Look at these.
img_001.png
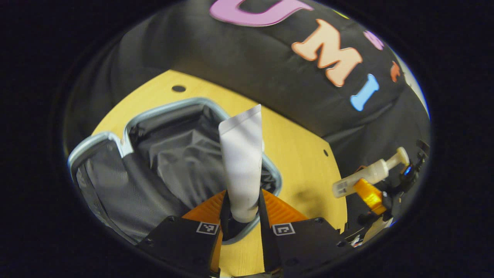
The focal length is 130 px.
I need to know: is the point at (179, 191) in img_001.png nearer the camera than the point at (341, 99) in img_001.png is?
Yes
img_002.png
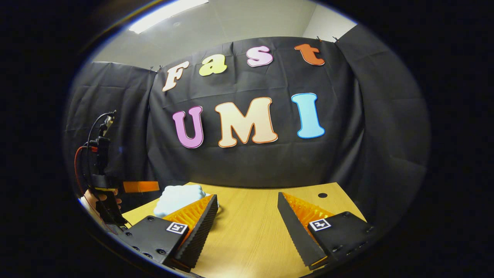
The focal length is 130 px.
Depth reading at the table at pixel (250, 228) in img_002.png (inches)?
15.5
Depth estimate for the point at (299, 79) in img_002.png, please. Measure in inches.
26.7
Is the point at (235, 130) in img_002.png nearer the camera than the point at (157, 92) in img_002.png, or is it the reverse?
point at (235, 130) in img_002.png
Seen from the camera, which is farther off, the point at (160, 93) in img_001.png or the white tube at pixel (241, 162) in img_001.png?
point at (160, 93) in img_001.png
